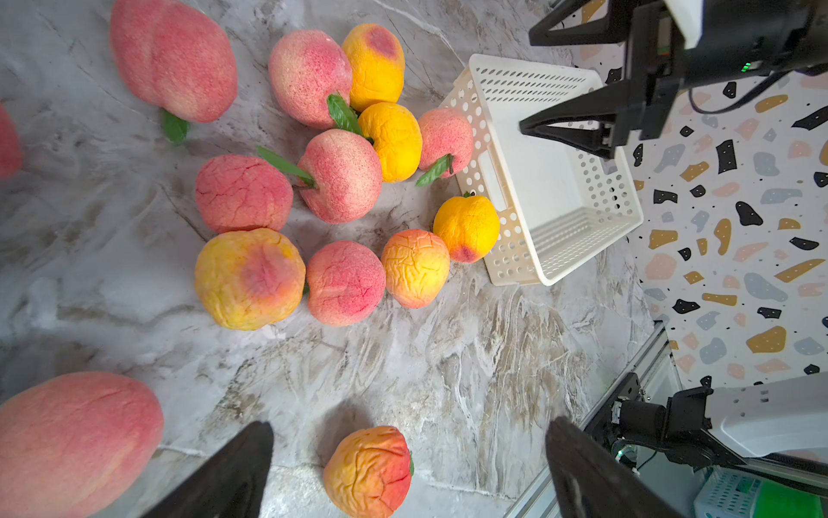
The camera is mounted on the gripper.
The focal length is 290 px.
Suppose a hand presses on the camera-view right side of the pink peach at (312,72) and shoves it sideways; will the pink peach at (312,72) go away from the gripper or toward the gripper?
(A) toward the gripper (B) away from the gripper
B
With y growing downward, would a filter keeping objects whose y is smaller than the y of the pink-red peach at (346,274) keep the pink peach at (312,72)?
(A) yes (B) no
A
